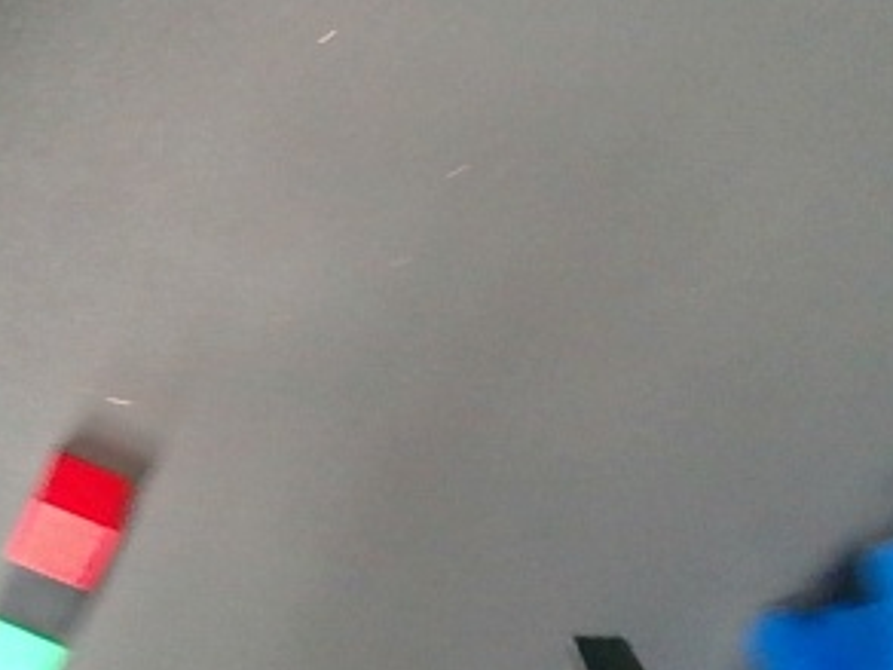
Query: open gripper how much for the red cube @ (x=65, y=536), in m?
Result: Approx. 0.040 metres
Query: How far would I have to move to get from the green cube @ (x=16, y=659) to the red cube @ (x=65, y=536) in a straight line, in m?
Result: Approx. 0.101 metres
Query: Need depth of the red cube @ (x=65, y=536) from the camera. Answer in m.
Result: Approx. 0.480 metres
